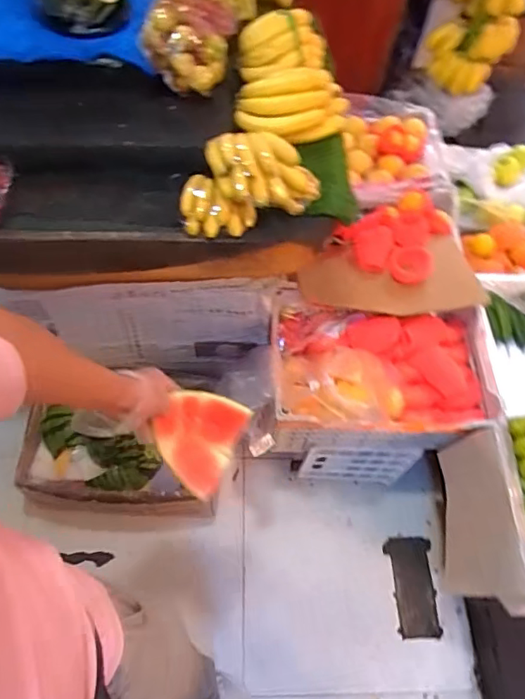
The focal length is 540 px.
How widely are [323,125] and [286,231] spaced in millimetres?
235

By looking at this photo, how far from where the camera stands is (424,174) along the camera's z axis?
1612 millimetres

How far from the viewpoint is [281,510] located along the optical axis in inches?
60.81

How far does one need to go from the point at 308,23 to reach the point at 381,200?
0.56 meters

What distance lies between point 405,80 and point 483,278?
52.62 inches

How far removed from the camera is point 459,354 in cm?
134.9

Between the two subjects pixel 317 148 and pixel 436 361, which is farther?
pixel 436 361

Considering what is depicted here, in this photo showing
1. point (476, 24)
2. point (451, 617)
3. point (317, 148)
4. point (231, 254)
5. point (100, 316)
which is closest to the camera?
point (231, 254)

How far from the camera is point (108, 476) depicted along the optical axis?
1.40 meters

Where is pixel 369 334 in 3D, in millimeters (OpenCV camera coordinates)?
(266, -38, 1344)

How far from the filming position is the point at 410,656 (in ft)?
4.48

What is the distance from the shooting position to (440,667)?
1.36m

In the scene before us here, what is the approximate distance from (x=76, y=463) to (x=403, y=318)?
2.995 feet

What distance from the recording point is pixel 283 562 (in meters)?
1.45

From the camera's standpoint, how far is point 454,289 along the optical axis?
1335 mm

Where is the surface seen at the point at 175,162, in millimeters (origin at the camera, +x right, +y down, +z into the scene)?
(-152, -328, 949)

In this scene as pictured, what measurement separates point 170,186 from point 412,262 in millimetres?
673

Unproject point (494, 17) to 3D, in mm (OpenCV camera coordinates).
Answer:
(835, -1194, 1951)

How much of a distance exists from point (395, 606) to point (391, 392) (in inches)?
24.63

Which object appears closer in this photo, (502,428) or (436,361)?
(502,428)

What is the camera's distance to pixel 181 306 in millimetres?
1252

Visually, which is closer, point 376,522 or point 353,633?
point 353,633

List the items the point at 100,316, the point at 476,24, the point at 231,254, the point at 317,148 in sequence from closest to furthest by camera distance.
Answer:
the point at 231,254 → the point at 317,148 → the point at 100,316 → the point at 476,24
